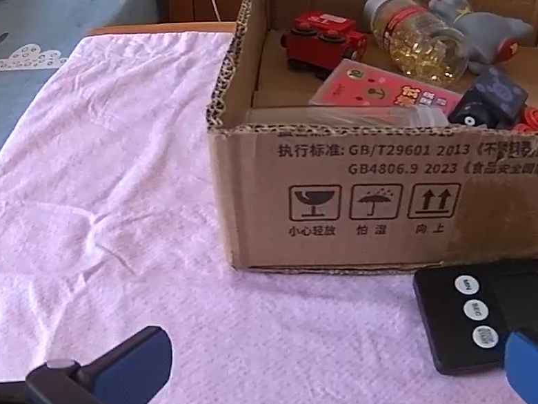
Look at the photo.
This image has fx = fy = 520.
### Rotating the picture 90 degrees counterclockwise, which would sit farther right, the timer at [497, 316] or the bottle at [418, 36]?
the timer

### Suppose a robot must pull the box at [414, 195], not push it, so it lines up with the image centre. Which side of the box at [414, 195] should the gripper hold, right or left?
left

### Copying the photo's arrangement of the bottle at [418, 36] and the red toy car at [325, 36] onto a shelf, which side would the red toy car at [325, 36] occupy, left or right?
left

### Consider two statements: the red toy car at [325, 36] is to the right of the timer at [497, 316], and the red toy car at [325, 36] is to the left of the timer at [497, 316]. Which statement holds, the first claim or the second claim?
the second claim

